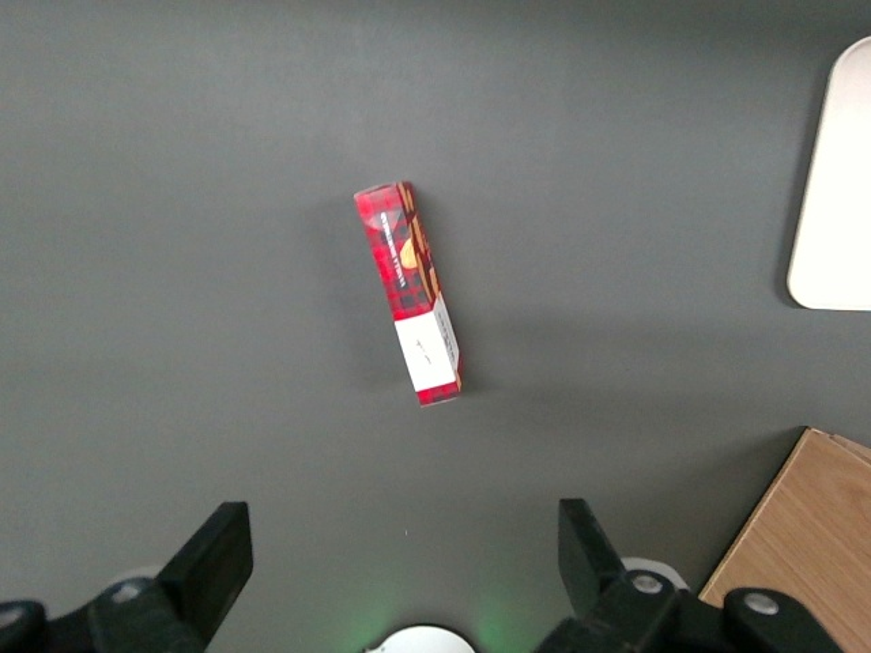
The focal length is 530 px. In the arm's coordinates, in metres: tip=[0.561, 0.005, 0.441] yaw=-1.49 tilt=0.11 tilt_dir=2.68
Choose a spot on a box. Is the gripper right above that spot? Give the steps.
Box: at (411, 291)
Going straight down, the gripper lands at: (448, 279)
Error right in the image ≈ -0.031 m
Error up in the image ≈ 0.004 m
Image right, in the arm's axes = (cos(yaw), sin(yaw)) = (cos(-1.49), sin(-1.49)) = (0.081, -0.997)
Image up, in the arm's axes = (-sin(yaw), cos(yaw)) = (0.997, 0.081)
Move = error right * image right + error up * image up = -0.031 * (0.081, -0.997) + 0.004 * (0.997, 0.081) = (0.001, 0.031) m
Goal = tip + move = (0.561, 0.005) + (0.001, 0.031) = (0.562, 0.036) m
Length of the move = sqrt(0.001^2 + 0.031^2) = 0.031 m
Lined up (within 0.02 m)? 0.031 >= 0.02, so no
